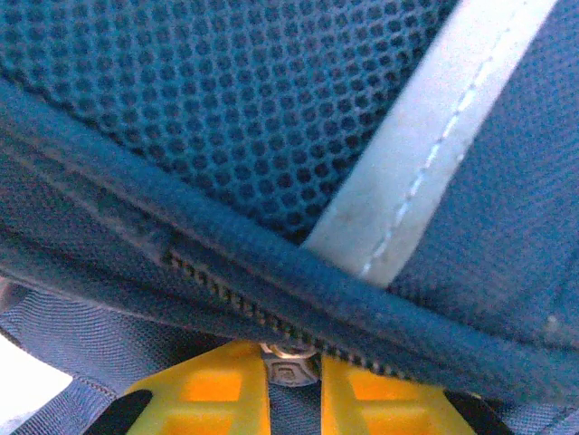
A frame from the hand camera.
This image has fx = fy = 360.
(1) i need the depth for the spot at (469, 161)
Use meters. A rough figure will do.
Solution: Close to 0.06 meters.
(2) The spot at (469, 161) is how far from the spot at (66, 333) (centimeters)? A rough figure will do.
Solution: About 11 centimeters, straight-line.
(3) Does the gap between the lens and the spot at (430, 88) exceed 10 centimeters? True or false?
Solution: false
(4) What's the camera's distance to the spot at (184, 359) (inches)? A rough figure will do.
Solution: 4 inches, roughly.
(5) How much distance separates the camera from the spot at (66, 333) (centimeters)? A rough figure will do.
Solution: The depth is 10 centimeters.
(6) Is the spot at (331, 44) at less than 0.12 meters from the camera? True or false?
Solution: true
